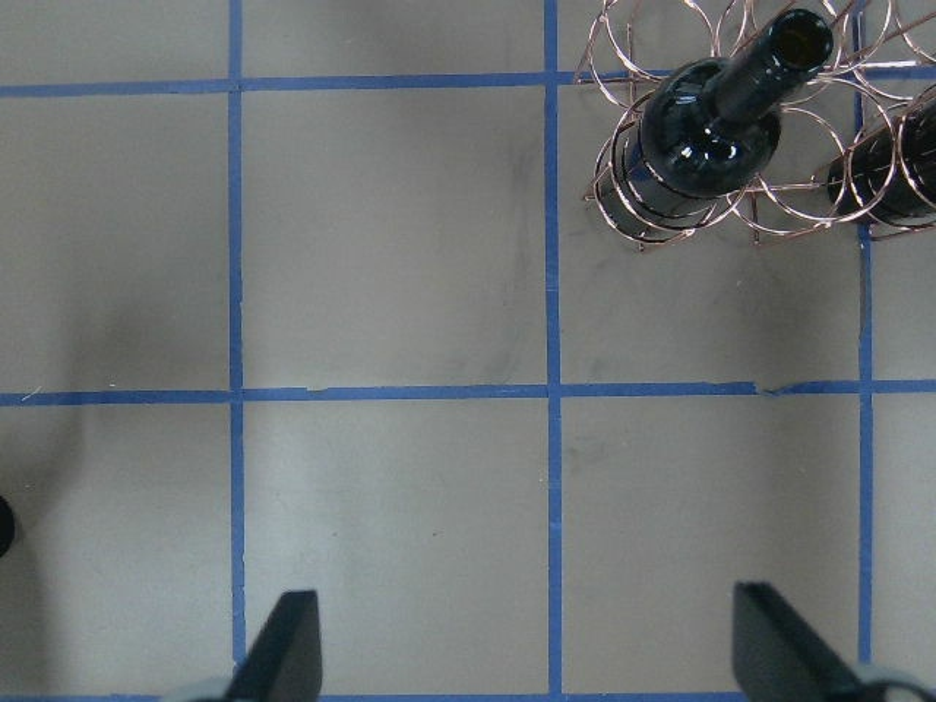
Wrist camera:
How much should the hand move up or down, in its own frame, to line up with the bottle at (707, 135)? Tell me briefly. Go 5.9 in up.
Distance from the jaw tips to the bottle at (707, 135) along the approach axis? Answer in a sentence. Along the gripper's pointing direction, the bottle at (707, 135) lies ahead of the fingertips by 7.6 in.
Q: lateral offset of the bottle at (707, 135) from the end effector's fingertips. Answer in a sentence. The TCP must translate sideways to align with the bottle at (707, 135), by 4.1 in right.
